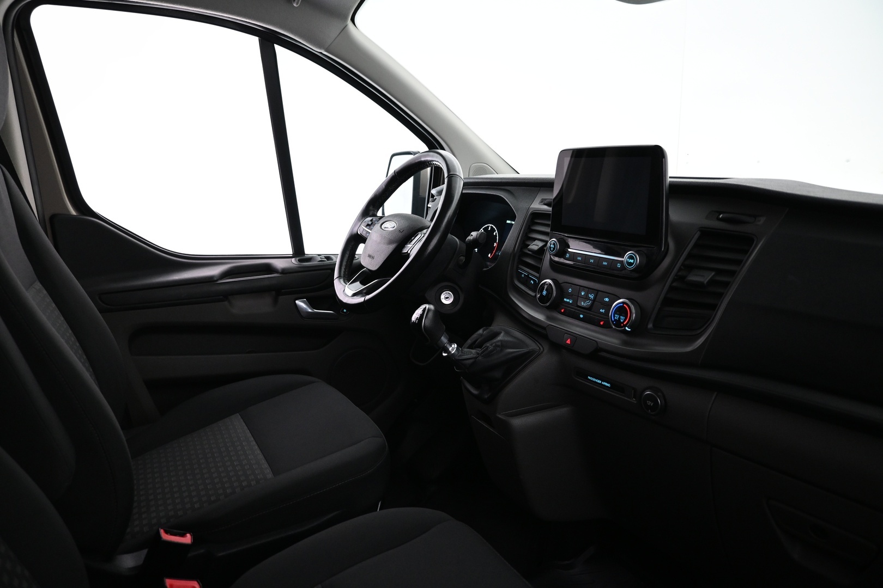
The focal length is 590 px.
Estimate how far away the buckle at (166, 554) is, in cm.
82.5
